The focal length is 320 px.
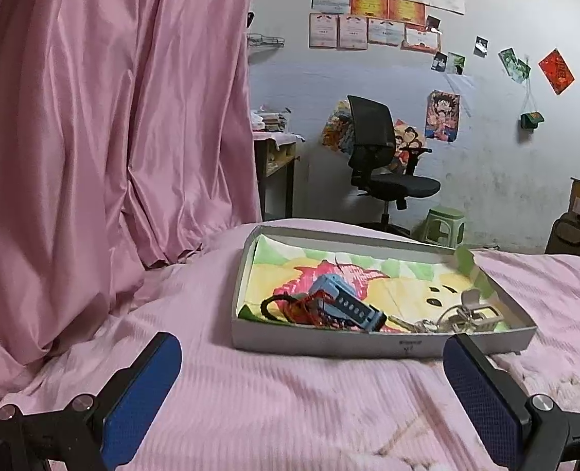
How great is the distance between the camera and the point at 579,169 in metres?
1.840

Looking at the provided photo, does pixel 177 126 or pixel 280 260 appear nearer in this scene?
pixel 280 260

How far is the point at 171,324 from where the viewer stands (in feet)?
0.957

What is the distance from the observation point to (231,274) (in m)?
0.406

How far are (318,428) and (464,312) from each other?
21.8 centimetres

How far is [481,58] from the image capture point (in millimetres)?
1763

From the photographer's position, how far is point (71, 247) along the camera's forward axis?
0.327 m

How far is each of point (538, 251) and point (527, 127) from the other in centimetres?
107.3

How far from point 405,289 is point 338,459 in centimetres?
30.3

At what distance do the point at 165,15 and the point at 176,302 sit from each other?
87.7 centimetres

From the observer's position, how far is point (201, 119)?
39.21 inches

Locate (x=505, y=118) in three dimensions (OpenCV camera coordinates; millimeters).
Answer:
(1603, -912, 1870)

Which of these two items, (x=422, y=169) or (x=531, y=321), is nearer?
(x=531, y=321)

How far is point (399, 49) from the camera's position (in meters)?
1.855

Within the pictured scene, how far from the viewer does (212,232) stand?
0.861 meters

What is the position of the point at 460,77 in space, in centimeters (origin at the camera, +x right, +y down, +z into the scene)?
(120.6, -115.9, 184.5)
